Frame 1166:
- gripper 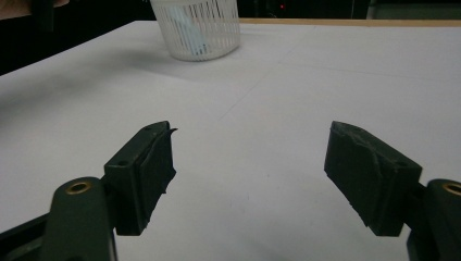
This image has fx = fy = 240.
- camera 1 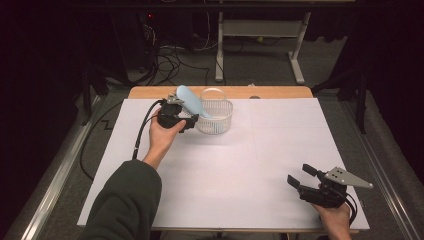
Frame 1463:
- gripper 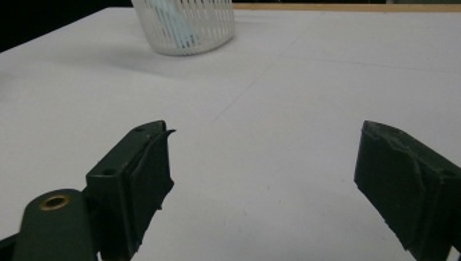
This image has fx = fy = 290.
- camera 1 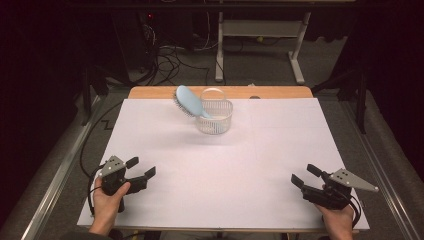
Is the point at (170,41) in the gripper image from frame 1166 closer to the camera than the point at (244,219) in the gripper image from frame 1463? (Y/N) N.
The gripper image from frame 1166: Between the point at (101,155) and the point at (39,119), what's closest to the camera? The point at (101,155).
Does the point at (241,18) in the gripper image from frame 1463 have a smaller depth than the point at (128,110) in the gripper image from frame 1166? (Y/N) N.
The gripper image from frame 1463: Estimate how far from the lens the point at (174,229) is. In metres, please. Around 0.170 meters.
